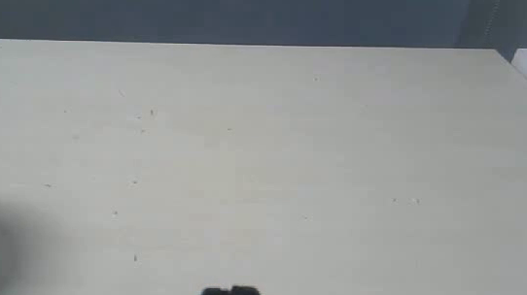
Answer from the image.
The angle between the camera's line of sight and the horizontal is 35°.
